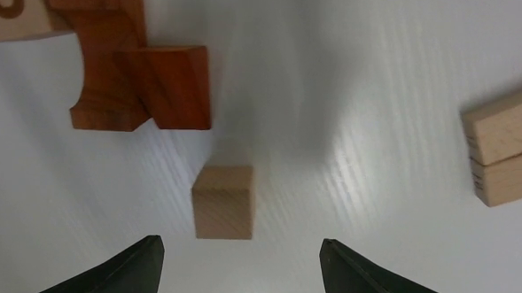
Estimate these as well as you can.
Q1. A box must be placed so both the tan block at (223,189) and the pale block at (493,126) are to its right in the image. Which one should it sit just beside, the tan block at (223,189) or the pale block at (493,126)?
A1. the tan block

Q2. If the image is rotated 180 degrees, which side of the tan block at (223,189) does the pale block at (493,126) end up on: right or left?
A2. left

